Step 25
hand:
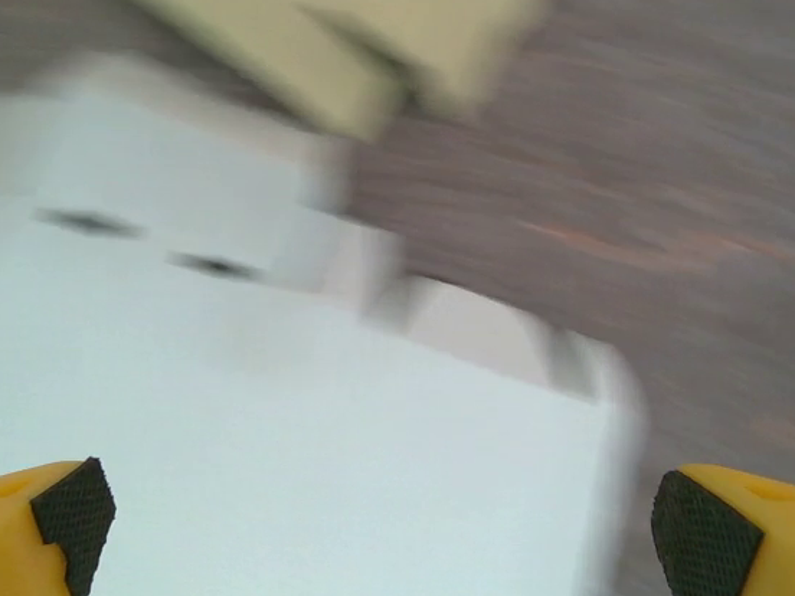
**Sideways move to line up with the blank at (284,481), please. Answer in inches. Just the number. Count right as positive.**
-1.6

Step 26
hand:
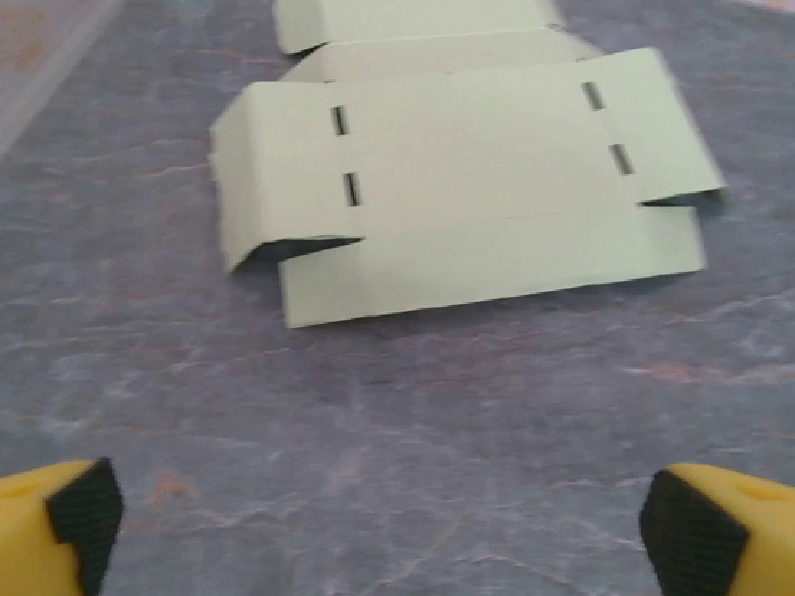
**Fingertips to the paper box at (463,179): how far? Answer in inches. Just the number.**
8.7

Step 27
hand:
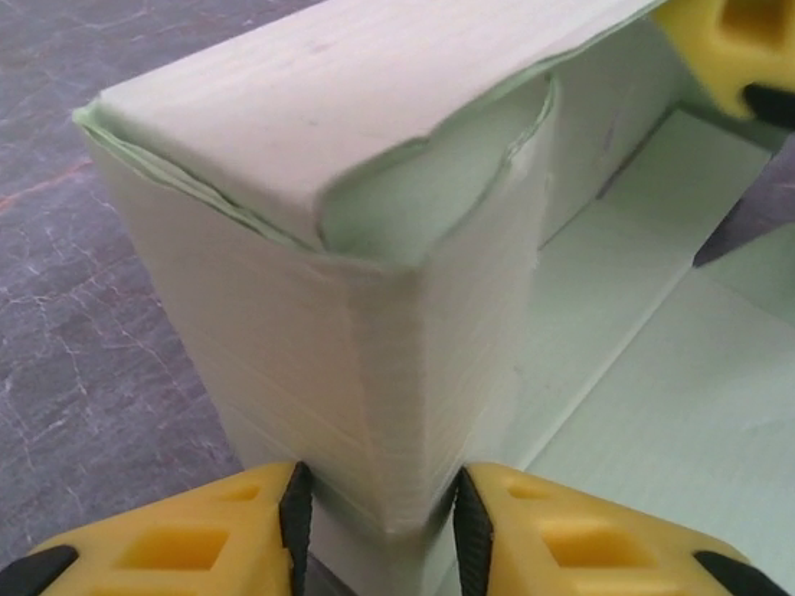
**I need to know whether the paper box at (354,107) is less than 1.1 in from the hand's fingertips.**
no

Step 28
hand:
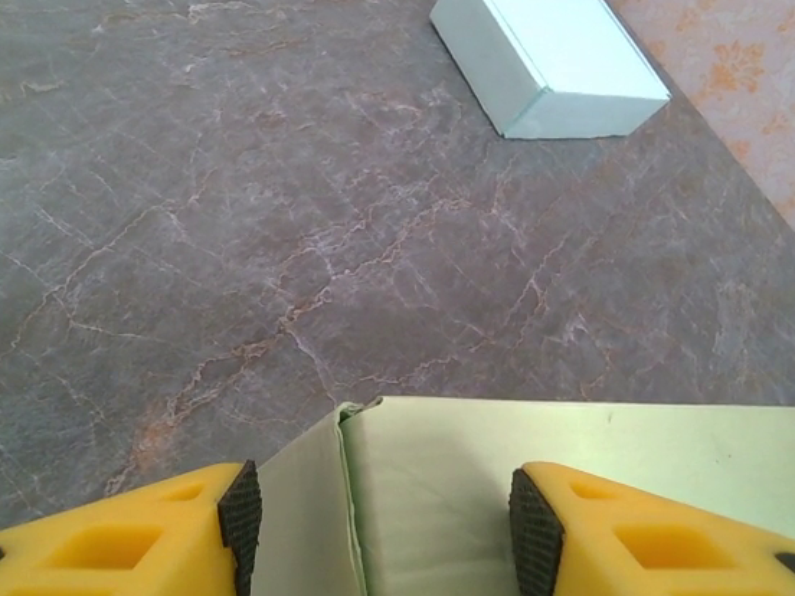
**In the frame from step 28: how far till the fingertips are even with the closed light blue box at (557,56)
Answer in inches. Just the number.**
11.9

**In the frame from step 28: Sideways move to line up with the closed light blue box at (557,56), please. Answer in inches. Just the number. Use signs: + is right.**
4.1

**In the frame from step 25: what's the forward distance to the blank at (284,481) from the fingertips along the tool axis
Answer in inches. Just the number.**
4.2

